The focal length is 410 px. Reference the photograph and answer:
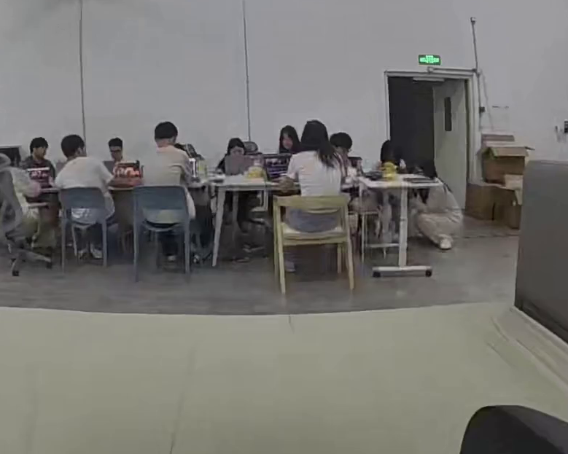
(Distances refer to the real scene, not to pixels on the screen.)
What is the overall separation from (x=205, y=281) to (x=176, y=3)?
4481 mm

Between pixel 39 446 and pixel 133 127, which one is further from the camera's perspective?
pixel 133 127

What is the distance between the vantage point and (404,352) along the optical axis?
108.7cm

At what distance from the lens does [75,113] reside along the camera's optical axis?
18.546ft

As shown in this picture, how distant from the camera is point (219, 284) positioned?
3.20 m

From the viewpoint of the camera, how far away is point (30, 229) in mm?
3345

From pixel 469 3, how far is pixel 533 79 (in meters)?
1.66

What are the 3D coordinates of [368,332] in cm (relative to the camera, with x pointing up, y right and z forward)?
(-32.0, 26.0, 122.4)

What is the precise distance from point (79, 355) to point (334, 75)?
5.59m

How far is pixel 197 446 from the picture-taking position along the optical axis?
0.72 meters

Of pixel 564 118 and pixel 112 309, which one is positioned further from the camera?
pixel 564 118

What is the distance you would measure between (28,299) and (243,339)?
7.606 ft

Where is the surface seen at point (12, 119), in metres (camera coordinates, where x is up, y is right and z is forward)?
(1.744, -4.367, 5.589)

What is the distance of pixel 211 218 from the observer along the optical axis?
12.019 ft

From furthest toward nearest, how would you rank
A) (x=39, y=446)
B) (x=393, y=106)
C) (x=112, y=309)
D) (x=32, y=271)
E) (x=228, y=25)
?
(x=393, y=106), (x=228, y=25), (x=32, y=271), (x=112, y=309), (x=39, y=446)

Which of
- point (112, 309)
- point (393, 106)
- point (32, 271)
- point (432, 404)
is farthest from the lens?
point (393, 106)

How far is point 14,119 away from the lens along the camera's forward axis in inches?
220.11

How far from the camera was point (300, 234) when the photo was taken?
299.7cm

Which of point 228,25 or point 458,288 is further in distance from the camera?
point 228,25

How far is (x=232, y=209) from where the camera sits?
170.42 inches

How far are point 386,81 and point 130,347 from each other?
18.865ft

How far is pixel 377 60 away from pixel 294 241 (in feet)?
13.22

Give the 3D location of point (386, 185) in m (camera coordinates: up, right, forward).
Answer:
(0.308, 0.775, 3.076)
